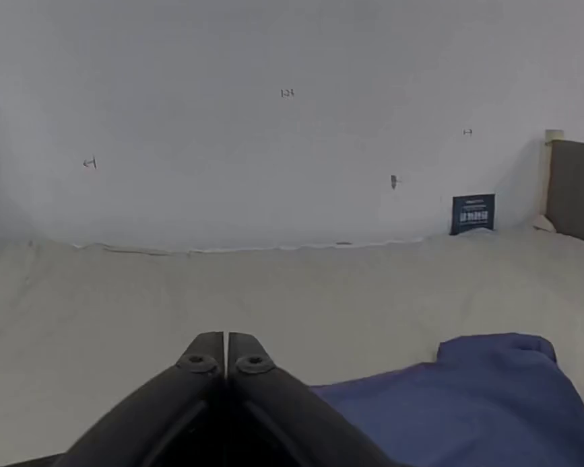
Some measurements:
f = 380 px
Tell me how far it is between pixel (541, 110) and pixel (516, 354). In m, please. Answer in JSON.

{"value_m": 1.073}

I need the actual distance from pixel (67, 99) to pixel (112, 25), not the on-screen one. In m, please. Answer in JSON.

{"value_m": 0.283}

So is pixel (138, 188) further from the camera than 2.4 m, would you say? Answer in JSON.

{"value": false}

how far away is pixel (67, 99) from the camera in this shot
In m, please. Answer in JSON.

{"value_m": 1.031}

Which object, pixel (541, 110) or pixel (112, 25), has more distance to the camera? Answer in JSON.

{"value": "pixel (541, 110)"}

